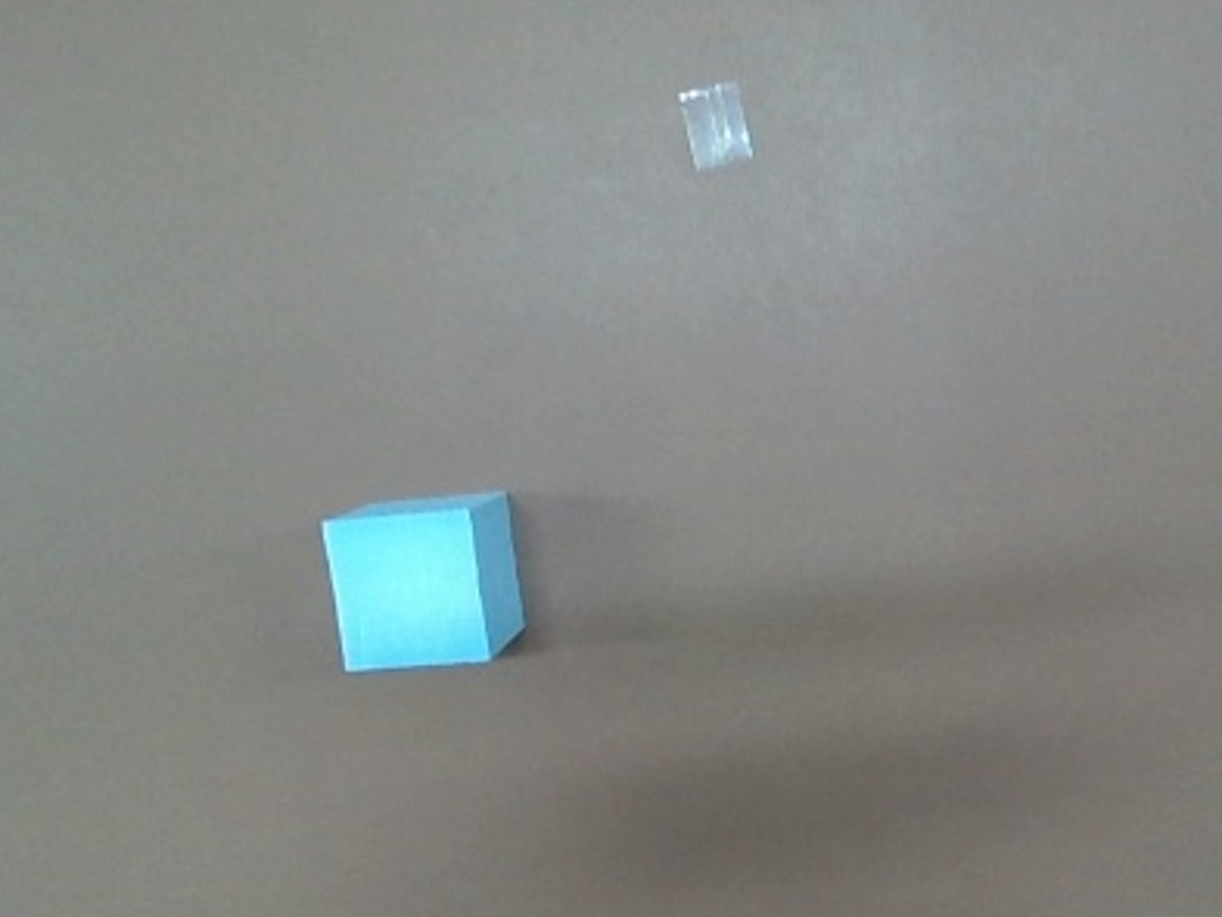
Query: What's the distance to the blue block from the camera position? (Unit: cm)
Result: approximately 47.5 cm
Query: the blue block, width
(Unit: cm)
Result: approximately 7.2 cm
